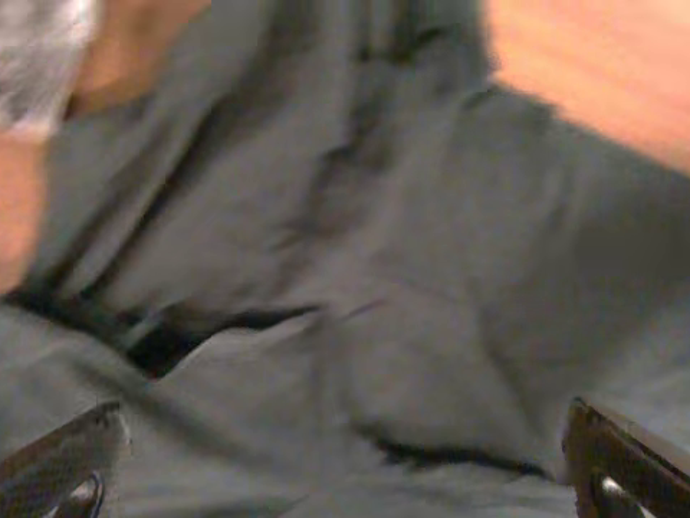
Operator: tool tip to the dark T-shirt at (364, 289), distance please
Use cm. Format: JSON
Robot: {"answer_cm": 21}
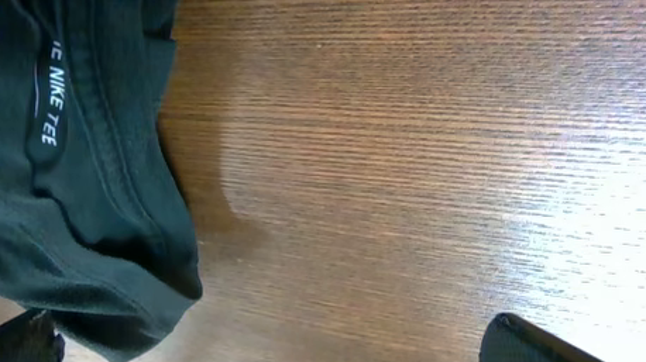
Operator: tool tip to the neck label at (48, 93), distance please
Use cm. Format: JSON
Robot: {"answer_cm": 11}
